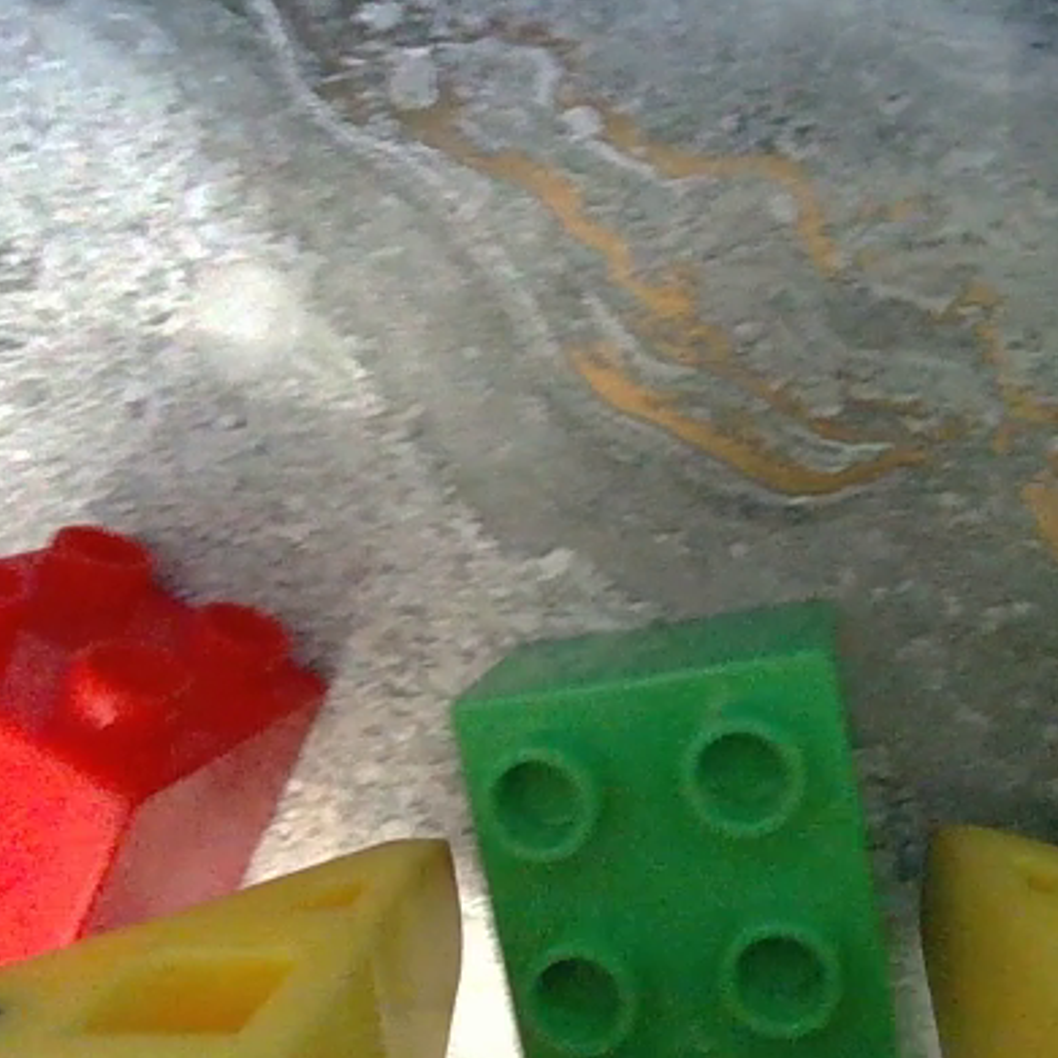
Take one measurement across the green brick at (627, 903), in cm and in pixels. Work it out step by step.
True size ~ 2.9 cm
Edges: (495, 926), (872, 863)
Size in the image = sqrt((872 - 495)**2 + (926 - 863)**2) = 382 px
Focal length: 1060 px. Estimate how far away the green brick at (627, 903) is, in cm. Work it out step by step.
Distance from the camera = focal length * true size / size in the image = 1060 * 2.9 / 382 = 8.0 cm
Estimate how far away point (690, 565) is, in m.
0.10
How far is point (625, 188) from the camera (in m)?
0.10
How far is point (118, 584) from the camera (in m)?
0.10
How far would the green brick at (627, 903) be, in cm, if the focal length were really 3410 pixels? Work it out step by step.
Distance from the camera = focal length * true size / size in the image = 3410 * 2.9 / 382 = 25.9 cm
